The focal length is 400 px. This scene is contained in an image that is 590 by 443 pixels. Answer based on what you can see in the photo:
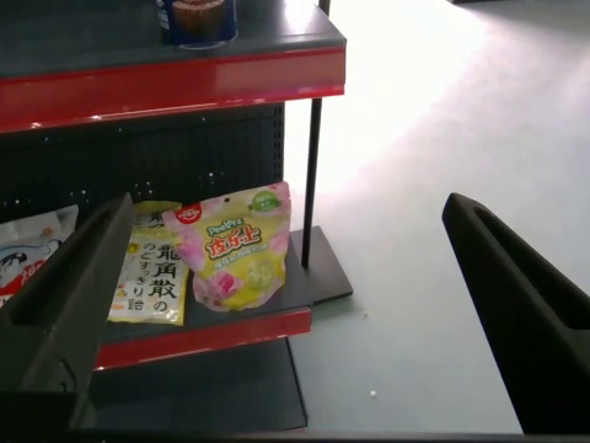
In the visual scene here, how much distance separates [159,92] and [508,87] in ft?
8.62

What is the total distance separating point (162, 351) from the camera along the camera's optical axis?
0.63 m

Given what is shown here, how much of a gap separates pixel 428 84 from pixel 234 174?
6.568 feet

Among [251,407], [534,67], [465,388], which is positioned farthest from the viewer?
[534,67]

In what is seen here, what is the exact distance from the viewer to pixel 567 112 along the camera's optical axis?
2.34 metres

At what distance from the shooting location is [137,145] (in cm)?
73.4

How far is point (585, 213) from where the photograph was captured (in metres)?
1.84

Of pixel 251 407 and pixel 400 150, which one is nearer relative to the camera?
pixel 251 407

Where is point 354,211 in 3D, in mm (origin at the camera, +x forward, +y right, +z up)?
(1725, 244, 44)

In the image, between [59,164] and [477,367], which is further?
[477,367]

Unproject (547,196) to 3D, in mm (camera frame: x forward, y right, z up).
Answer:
(1896, 1103, 111)

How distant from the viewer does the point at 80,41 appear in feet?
1.13

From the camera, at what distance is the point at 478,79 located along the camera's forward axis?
8.302ft

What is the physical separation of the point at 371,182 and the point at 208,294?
1354 mm

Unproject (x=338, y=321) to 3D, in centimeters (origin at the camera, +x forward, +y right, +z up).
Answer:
(134.8, 13.9, -32.7)

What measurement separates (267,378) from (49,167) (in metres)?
0.71

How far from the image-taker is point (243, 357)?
1.07 m

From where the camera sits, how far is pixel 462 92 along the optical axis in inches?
95.36

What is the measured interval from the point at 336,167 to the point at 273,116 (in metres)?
1.17

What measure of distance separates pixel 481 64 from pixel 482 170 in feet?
3.46

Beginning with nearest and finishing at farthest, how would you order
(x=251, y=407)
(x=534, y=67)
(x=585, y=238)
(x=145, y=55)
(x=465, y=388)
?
1. (x=145, y=55)
2. (x=251, y=407)
3. (x=465, y=388)
4. (x=585, y=238)
5. (x=534, y=67)

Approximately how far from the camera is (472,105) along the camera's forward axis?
233.8 cm
